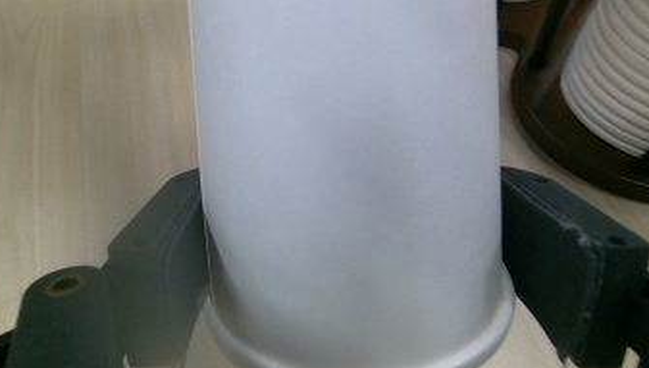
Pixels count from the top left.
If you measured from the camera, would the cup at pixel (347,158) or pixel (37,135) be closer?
cup at pixel (347,158)
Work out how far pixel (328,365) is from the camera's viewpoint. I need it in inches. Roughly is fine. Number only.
3
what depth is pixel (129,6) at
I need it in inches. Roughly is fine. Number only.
10
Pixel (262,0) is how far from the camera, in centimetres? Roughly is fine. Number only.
6
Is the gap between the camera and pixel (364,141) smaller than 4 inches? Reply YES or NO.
YES
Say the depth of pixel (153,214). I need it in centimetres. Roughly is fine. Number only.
7
